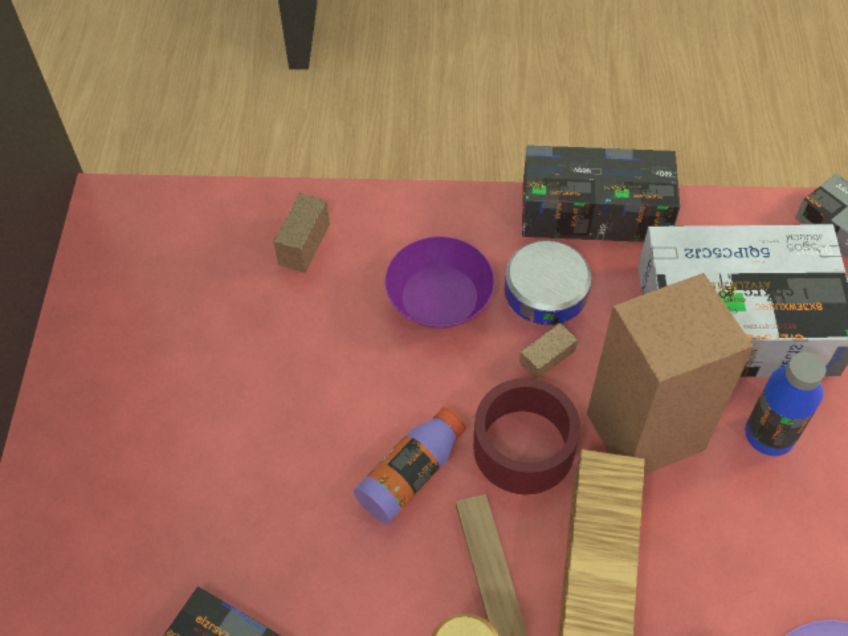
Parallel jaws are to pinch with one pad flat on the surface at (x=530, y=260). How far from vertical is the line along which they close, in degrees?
0
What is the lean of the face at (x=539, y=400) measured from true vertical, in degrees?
0
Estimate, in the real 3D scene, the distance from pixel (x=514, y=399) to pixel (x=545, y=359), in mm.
55
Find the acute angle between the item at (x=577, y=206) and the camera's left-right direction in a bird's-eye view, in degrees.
4
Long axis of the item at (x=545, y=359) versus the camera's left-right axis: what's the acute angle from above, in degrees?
40
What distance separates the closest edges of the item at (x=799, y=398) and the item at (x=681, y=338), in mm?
42
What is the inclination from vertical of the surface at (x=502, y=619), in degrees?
90
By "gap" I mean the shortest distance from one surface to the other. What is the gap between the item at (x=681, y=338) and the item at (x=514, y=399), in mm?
23
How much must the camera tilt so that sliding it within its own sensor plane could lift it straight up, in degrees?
57
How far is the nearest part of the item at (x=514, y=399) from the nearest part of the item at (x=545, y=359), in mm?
26
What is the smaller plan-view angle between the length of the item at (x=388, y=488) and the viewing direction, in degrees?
42
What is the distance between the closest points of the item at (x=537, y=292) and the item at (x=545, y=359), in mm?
9
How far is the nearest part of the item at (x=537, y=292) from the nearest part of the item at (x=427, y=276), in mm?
11
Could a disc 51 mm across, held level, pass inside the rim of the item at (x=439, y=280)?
Yep.
